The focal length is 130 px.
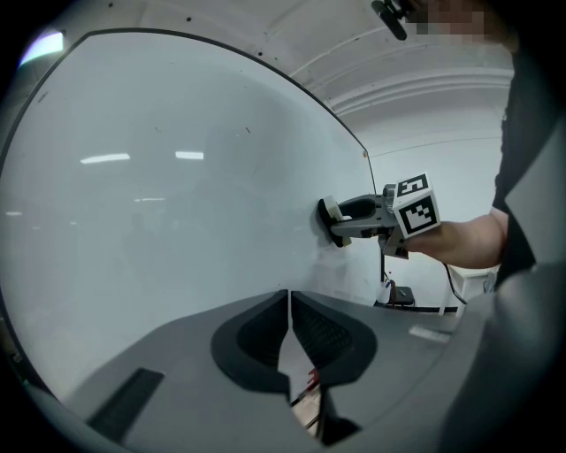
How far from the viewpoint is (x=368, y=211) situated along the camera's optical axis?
264mm

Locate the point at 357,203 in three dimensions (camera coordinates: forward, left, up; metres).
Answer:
(0.272, -0.162, 0.048)

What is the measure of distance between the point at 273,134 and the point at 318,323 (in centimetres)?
27.6

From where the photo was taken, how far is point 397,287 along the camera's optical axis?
48.91 inches

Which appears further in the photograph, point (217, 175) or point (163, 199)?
point (217, 175)

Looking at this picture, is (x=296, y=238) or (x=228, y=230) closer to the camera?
(x=228, y=230)

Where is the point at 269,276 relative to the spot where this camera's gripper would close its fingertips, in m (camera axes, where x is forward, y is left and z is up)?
(0.084, 0.031, -0.024)

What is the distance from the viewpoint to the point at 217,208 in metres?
0.153

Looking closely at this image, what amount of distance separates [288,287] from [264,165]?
0.207m

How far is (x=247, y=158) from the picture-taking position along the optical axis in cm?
18.4

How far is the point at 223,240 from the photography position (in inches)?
6.11

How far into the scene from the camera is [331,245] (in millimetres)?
311

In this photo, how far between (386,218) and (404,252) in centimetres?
10.3

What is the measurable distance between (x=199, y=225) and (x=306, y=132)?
1.034ft

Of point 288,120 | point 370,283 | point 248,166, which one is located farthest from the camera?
point 370,283

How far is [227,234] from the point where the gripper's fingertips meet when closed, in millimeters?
102

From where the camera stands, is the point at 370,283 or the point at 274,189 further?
the point at 370,283

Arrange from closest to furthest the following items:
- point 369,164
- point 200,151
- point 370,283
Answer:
point 200,151
point 370,283
point 369,164

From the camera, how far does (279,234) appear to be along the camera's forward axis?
0.212 meters

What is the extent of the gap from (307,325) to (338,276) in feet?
0.941

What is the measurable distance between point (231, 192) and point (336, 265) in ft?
0.973

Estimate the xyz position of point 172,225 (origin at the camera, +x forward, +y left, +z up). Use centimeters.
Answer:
(11.9, 12.1, 0.0)

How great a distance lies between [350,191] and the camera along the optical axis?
1.387 ft

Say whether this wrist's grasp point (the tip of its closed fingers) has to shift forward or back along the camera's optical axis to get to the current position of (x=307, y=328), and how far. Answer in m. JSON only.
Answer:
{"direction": "back", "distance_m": 0.032}

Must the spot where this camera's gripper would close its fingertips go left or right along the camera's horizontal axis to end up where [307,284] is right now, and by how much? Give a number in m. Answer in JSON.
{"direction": "right", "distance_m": 0.037}

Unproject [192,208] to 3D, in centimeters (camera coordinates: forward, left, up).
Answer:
(13.4, 10.5, 2.0)

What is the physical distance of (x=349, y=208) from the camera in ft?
0.938
